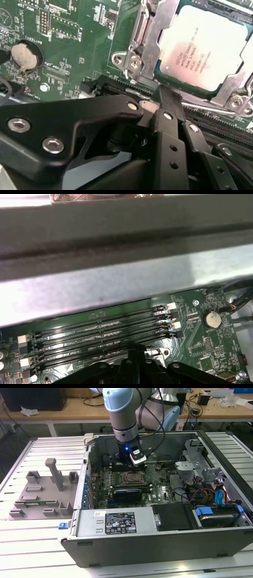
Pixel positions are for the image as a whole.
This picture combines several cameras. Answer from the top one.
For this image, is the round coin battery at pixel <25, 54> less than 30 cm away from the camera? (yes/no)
Yes.
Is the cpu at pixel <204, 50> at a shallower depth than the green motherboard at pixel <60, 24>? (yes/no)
Yes.
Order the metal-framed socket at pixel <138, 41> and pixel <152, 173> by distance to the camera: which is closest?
Pixel <152, 173>.
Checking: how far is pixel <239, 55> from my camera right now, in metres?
Around 0.131 m.
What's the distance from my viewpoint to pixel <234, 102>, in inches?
Around 5.9 in.
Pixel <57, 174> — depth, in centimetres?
Around 7.1 cm.
